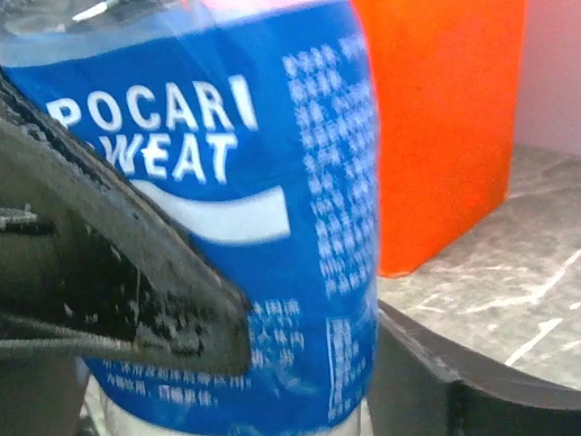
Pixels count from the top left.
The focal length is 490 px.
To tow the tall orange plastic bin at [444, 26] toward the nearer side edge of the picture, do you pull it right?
yes

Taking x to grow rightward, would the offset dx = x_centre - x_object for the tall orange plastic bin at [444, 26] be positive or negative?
negative

